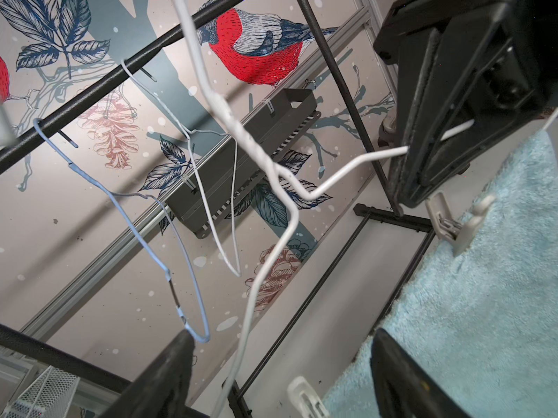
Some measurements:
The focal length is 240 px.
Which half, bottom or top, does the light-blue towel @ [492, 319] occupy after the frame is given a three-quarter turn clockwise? top
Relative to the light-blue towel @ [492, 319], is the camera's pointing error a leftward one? yes
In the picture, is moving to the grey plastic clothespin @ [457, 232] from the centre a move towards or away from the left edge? away from
